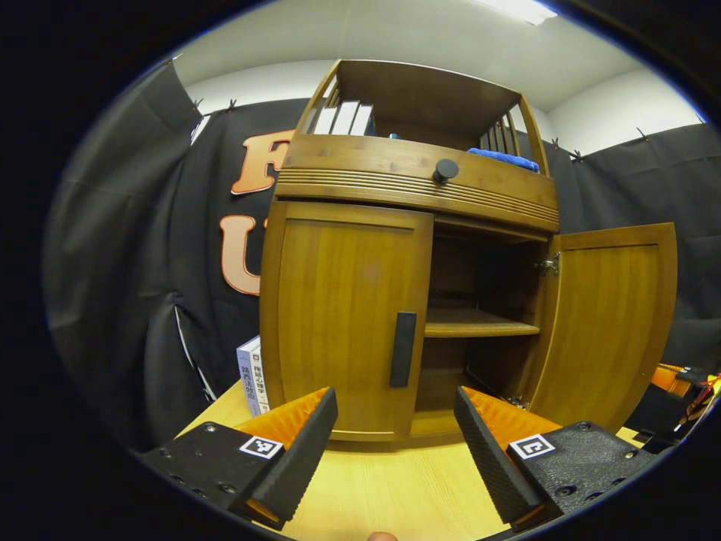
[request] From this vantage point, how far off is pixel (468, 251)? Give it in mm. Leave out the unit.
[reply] 702
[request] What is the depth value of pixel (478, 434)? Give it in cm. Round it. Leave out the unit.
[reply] 8
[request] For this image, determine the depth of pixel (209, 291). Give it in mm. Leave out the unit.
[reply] 821
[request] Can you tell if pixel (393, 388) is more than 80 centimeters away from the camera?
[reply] No.
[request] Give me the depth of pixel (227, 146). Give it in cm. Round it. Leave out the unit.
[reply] 78
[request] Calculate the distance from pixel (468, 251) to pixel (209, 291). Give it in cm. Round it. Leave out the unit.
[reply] 97
